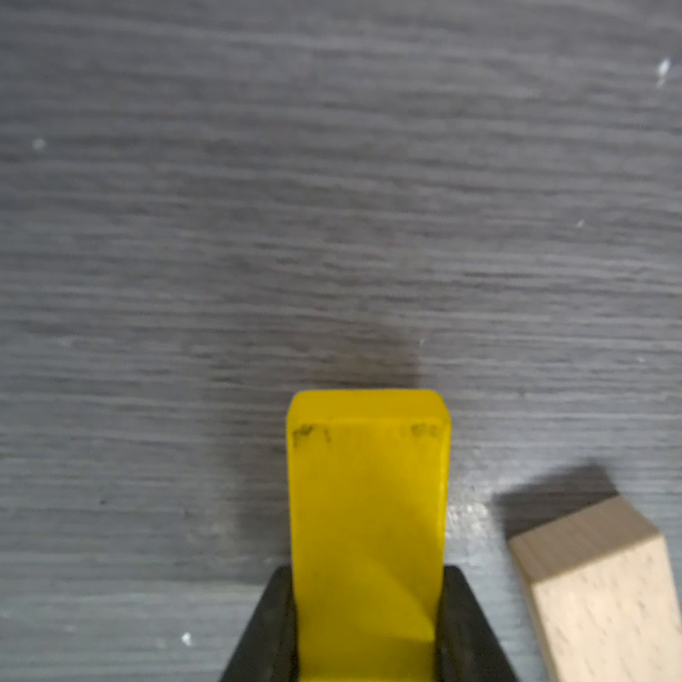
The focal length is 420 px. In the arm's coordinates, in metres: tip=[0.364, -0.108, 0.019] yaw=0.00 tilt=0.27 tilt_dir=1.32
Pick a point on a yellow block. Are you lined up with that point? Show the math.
Yellow block: at (367, 441)
Where the gripper would land: (359, 594)
Gap right in the picture ≈ 0.000 m
Gap up in the picture ≈ 0.041 m
Picture right, in the arm's axes = (cos(yaw), sin(yaw)) = (cos(0.00), sin(0.00)) = (1.000, 0.000)
Picture up, in the arm's axes = (-sin(yaw), cos(yaw)) = (0.000, 1.000)
Move = gap right · picture right + gap up · picture up = 0.000 · (1.000, 0.000) + 0.041 · (0.000, 1.000) = (0.000, 0.041) m
New position = tip + move = (0.364, -0.108) + (0.000, 0.041) = (0.364, -0.067) m
Distance to move = √(0.000² + 0.041²) = 0.041 m
Lined up (within 0.02 m)? 0.041 ≥ 0.02, so no
